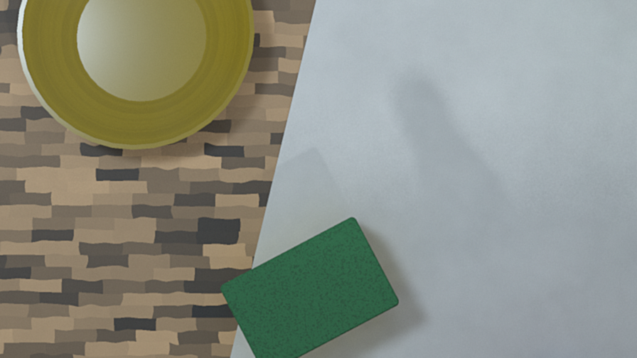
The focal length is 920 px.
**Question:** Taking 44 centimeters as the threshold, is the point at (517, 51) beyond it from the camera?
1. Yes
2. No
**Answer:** 1

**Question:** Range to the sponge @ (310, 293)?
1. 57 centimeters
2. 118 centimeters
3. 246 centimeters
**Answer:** 1

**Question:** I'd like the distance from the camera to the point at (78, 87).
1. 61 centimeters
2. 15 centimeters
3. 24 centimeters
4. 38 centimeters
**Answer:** 1

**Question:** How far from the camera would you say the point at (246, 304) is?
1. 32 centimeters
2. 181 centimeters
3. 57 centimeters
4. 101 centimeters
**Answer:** 3

